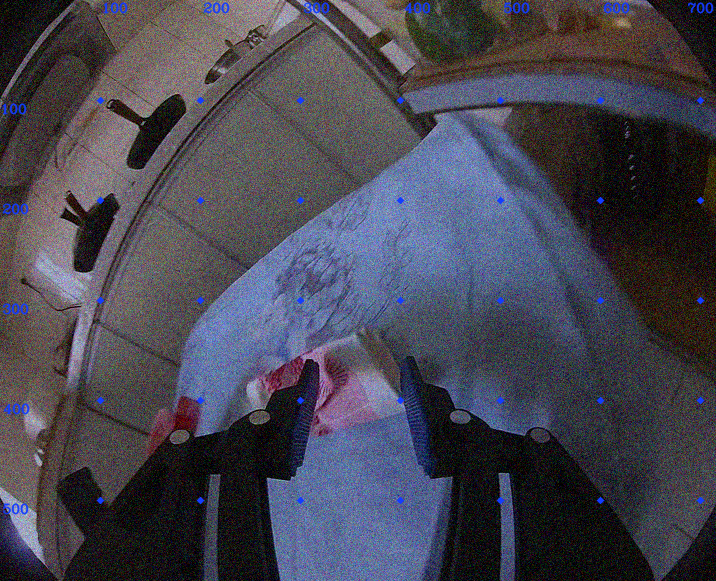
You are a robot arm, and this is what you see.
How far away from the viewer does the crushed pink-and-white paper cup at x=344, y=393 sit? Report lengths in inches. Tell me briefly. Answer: About 5.0 inches from the camera.
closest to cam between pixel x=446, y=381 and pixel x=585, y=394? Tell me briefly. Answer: Pixel x=585, y=394, by the look of it.
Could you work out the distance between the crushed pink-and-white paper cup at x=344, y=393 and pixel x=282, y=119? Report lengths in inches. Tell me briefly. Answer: Close to 29.2 inches.
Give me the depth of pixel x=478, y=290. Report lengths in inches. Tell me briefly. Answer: Depth: 4.9 inches.
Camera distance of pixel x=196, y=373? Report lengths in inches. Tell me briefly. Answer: Depth: 13.5 inches.
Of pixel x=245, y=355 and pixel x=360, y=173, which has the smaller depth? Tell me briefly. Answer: pixel x=245, y=355
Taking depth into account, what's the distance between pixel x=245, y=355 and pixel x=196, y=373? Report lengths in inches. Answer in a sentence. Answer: I get 6.0 inches.
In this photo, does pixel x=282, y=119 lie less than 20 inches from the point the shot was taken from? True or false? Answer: false
